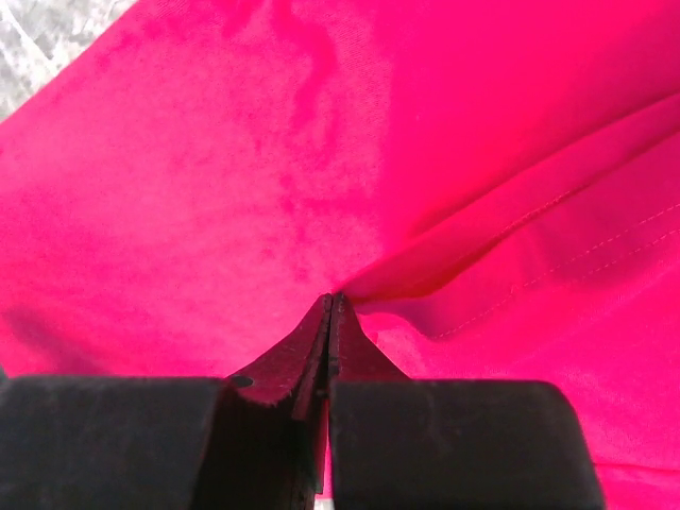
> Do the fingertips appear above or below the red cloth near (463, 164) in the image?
Below
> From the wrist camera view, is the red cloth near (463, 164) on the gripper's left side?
No
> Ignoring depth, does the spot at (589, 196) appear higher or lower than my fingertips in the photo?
Higher
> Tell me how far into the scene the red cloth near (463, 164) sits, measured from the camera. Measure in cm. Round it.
Around 16 centimetres
